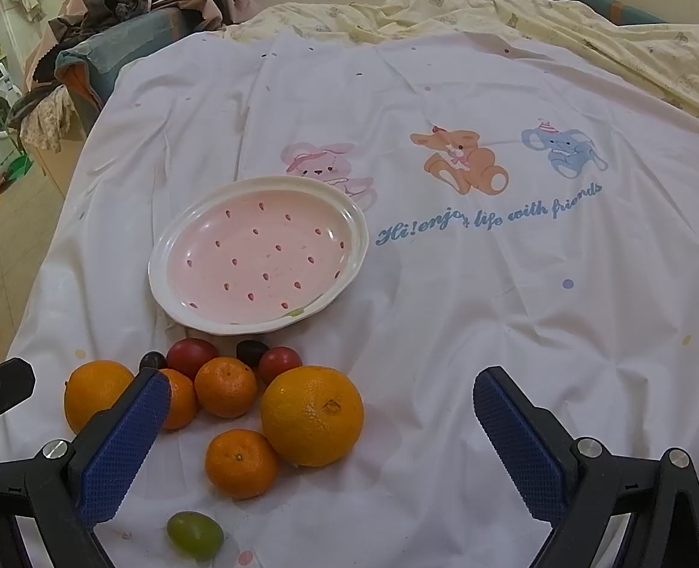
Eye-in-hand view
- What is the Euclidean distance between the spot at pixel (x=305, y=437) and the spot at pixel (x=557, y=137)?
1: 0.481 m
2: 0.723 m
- 1
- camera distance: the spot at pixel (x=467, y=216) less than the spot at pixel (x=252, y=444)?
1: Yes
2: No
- 2
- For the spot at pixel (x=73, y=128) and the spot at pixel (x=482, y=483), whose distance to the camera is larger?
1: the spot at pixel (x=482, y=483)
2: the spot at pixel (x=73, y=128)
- 2
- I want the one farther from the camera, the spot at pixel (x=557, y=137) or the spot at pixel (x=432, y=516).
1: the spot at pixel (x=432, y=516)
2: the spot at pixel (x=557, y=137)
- 2
